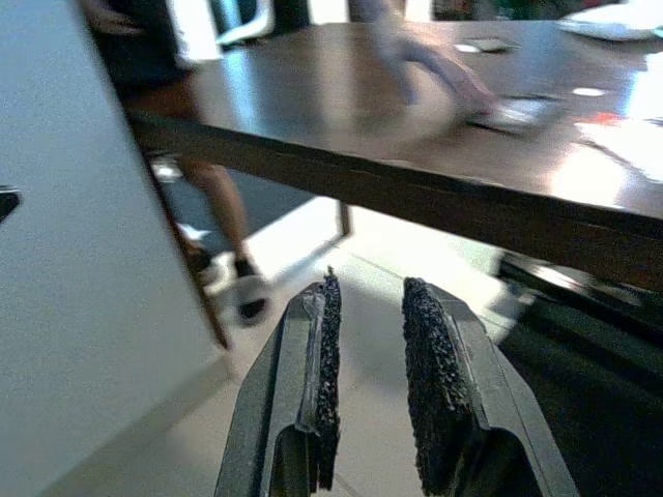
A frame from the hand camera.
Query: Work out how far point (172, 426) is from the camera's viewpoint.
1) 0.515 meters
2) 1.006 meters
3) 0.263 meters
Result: 2) 1.006 meters
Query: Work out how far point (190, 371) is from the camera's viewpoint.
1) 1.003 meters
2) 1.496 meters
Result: 1) 1.003 meters
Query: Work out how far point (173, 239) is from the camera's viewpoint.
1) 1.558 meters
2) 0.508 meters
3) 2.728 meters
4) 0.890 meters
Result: 4) 0.890 meters
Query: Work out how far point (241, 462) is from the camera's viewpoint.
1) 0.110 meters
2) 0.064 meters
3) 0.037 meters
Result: 2) 0.064 meters
